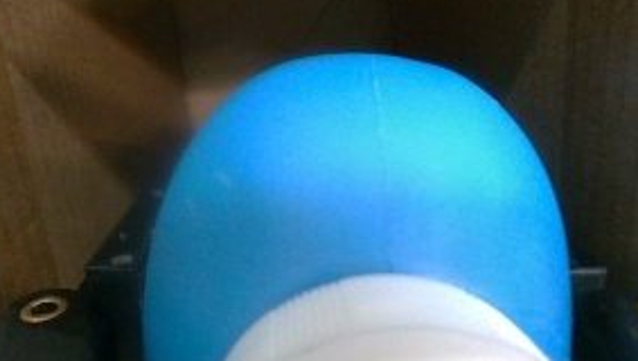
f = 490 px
The brown cardboard walls @ (280, 3) has a depth from the camera of 0.198 m.
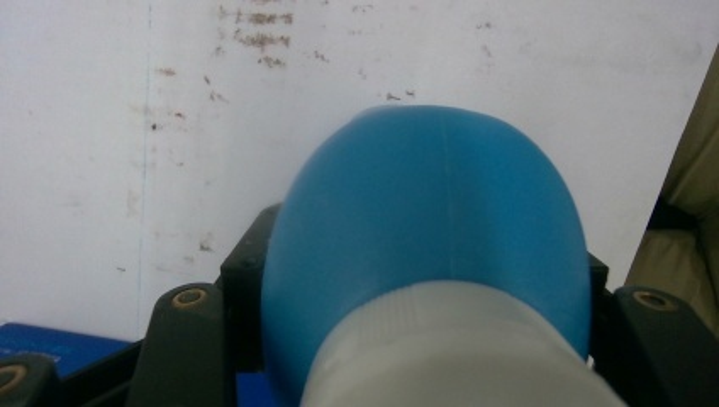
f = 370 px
Pixel (658, 343) has a depth from the camera of 0.060 m.
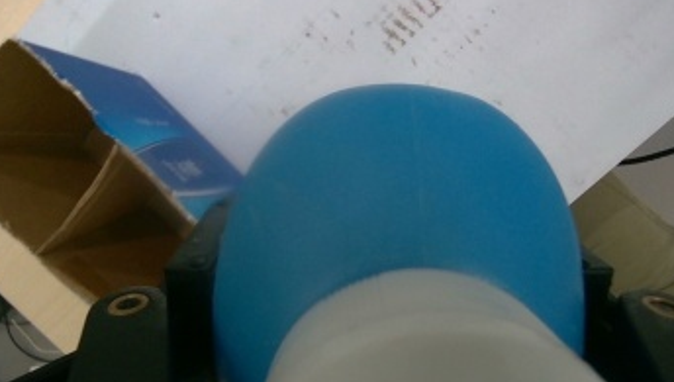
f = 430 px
Pixel (627, 255) has a depth from the camera of 0.529 m.
